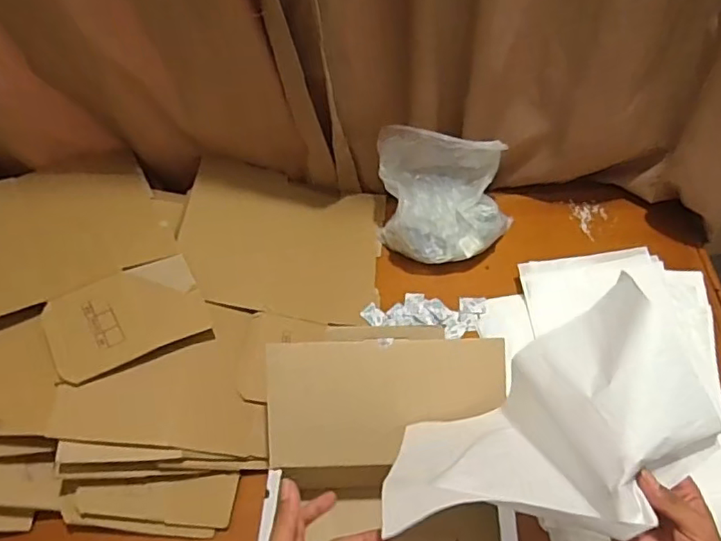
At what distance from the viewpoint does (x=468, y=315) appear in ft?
2.787

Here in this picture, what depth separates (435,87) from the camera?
793mm

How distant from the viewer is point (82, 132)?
3.123 feet

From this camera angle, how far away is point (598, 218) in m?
0.933

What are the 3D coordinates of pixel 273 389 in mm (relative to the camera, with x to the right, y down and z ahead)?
(-97, 140, 651)

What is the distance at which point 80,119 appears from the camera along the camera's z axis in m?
0.937

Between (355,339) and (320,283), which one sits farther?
(320,283)

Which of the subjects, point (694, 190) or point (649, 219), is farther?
point (649, 219)

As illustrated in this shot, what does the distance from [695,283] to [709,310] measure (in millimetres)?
48

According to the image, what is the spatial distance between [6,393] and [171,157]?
42.7 centimetres

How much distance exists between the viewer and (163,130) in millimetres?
926

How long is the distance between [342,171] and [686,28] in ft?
1.728

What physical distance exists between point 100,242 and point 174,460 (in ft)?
1.096

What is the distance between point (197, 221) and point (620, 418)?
67.6 cm

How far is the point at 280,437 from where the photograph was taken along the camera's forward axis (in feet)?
2.140

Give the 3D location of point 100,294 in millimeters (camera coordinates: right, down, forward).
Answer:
(-345, 35, 795)

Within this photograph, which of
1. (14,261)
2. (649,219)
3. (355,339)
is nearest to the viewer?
(355,339)

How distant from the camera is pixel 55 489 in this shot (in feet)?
2.398

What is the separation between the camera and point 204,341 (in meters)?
0.790

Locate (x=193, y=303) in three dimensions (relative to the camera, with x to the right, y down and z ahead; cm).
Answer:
(-22.6, 4.9, 79.8)

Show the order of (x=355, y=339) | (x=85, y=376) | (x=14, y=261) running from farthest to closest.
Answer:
(x=14, y=261)
(x=85, y=376)
(x=355, y=339)

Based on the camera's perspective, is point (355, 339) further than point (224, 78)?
No

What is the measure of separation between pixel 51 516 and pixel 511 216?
31.69 inches
